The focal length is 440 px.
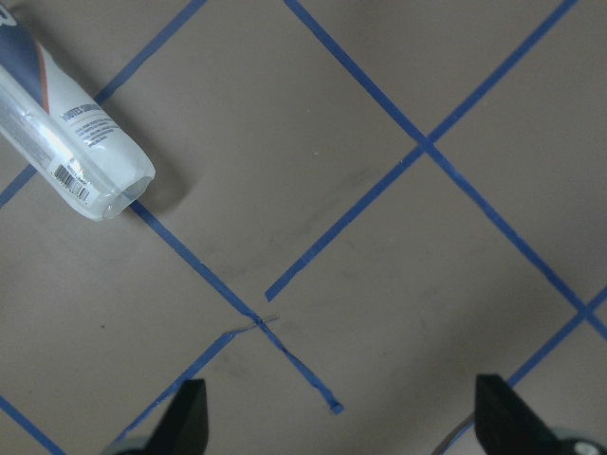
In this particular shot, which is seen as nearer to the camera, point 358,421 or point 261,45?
point 261,45

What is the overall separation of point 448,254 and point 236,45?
0.931 ft

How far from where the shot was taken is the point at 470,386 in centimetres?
44.6

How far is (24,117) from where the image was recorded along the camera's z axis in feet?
1.133

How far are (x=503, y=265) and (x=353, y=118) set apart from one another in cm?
20.7

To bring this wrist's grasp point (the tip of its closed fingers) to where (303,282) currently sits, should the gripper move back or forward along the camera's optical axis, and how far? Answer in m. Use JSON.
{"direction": "forward", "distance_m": 0.271}

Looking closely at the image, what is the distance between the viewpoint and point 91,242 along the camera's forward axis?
42.2 cm

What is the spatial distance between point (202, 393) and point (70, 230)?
0.343m

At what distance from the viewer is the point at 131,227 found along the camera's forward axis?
0.422m

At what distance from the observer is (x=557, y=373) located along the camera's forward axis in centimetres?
44.7

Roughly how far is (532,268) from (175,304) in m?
0.354

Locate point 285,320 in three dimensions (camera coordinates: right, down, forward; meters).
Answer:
(-0.018, 0.091, 0.434)

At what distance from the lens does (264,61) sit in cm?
41.1

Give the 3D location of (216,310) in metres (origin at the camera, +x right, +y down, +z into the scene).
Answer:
(-0.086, 0.080, 0.431)

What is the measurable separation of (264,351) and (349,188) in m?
0.181

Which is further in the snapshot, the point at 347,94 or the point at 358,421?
the point at 358,421

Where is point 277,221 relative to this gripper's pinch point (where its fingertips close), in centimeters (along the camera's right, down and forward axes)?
(-3.9, -6.5, 26.5)

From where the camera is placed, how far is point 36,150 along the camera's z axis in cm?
34.9

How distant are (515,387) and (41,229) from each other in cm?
49.4

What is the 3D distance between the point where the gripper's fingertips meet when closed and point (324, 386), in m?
0.298

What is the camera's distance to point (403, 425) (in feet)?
1.468

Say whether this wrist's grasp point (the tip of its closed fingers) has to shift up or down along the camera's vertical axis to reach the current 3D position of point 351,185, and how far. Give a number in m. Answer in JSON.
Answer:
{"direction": "up", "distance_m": 0.100}

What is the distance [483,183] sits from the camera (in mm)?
428

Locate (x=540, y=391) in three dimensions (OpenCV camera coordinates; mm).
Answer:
(241, 167, 449)
